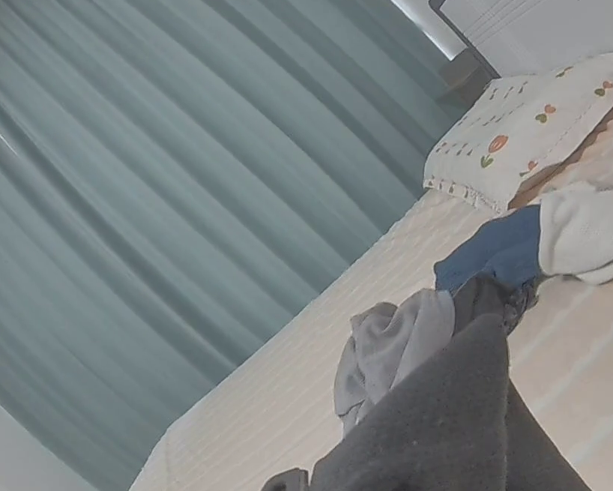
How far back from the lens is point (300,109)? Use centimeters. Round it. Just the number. 157
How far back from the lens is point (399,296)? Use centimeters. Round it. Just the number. 82
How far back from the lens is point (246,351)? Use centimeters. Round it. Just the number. 185
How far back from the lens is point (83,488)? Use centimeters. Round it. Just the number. 219
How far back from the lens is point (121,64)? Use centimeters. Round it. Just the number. 157
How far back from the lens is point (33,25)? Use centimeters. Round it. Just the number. 154
